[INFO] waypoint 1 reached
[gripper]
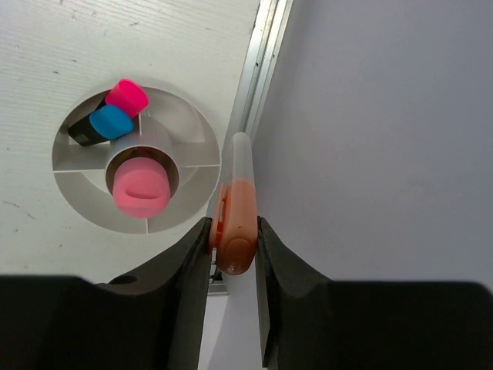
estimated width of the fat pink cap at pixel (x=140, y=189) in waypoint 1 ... 4 cm.
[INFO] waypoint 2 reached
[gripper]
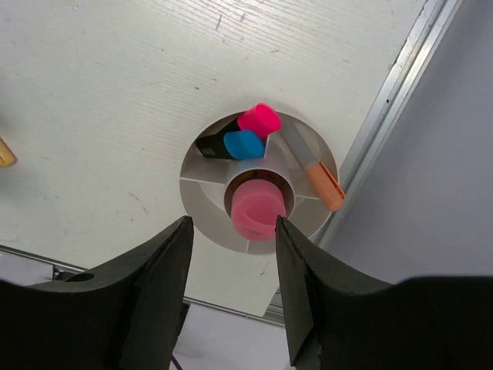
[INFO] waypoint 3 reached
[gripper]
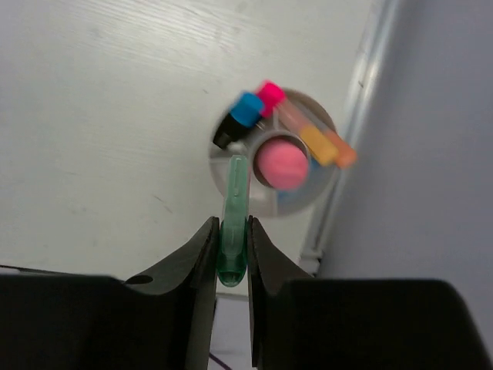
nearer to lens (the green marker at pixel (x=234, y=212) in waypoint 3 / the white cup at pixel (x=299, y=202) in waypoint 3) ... The green marker.
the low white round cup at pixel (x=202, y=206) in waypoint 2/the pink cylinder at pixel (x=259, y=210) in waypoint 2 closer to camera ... The pink cylinder.
